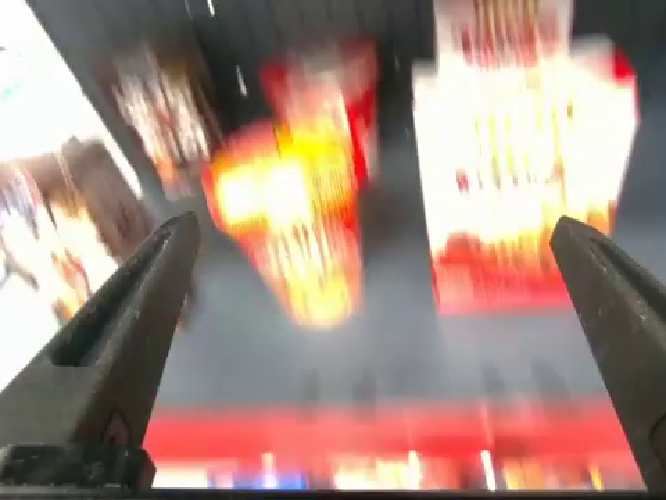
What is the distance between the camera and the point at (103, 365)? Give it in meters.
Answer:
0.077 meters
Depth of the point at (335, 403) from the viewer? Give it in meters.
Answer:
0.266 meters
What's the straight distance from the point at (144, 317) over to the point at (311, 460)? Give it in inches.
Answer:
7.3 inches
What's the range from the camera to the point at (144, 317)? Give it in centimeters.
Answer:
9.2 centimeters
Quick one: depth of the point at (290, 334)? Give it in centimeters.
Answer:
30.8 centimeters
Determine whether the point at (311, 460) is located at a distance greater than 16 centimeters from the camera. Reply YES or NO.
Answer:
YES
